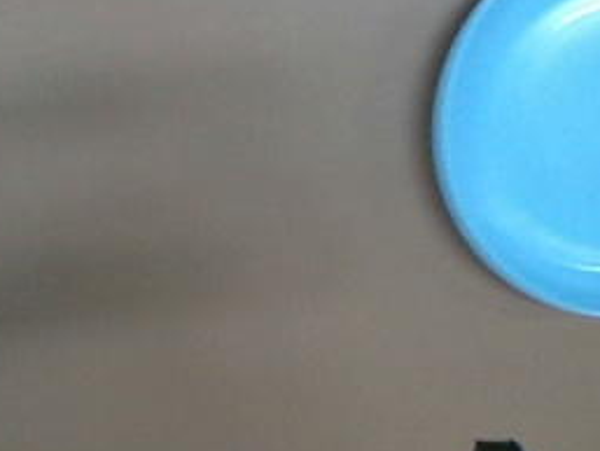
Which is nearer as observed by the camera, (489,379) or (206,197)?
(206,197)

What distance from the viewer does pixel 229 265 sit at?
475mm

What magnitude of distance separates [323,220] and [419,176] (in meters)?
0.054

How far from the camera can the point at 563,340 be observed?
1.608 ft

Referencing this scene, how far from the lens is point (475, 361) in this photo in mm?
493

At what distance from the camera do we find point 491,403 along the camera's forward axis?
0.499 meters

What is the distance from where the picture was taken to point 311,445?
505mm

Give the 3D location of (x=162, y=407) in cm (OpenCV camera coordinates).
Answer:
(-7.5, 9.7, 49.7)

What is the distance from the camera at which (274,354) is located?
0.489 meters

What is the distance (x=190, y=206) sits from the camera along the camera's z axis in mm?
466

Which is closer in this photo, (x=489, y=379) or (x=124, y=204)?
(x=124, y=204)

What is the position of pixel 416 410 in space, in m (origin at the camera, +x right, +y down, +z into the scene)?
(0.062, 0.098, 0.500)

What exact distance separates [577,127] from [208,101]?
7.31 inches

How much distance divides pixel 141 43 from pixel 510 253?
21.2 cm

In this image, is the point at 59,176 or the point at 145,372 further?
the point at 145,372

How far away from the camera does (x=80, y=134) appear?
45.4cm

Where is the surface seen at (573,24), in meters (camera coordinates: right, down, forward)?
(0.134, -0.099, 0.441)

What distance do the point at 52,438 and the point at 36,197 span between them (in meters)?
0.135

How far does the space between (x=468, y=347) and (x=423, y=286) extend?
42 millimetres

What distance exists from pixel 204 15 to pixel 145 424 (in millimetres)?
222

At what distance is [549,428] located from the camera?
504mm
